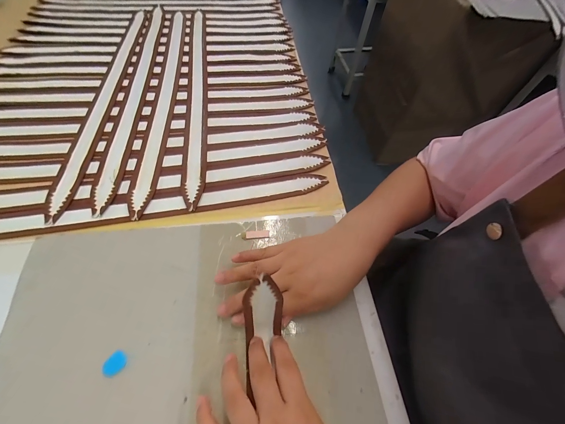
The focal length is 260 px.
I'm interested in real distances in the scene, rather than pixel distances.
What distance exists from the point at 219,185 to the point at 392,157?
1.219m

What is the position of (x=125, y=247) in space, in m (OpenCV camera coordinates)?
(-0.186, 0.042, 0.311)

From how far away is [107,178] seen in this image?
353mm

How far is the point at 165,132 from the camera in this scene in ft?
1.346

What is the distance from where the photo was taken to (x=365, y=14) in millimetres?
1406

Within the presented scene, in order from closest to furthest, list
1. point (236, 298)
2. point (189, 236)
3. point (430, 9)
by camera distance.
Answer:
point (236, 298)
point (189, 236)
point (430, 9)

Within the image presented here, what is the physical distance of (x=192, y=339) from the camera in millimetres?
271

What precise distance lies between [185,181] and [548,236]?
1.239 feet

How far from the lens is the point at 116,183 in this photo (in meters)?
0.351

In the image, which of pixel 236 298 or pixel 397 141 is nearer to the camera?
pixel 236 298

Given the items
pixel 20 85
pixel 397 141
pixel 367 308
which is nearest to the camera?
pixel 367 308

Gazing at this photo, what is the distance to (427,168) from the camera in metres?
0.342

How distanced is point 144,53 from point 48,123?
0.233 m

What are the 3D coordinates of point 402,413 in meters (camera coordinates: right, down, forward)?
(0.114, 0.193, 0.250)

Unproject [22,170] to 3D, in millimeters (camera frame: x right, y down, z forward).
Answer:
(-356, -57, 358)

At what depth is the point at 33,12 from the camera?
0.599 m

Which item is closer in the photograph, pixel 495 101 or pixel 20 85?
pixel 20 85

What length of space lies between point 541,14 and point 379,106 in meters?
0.553

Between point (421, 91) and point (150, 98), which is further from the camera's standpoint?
point (421, 91)

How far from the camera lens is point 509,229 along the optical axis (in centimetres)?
21.0

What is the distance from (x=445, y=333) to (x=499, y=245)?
0.098 meters

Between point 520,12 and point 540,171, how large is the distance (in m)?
0.934

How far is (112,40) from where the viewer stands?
1.803 ft
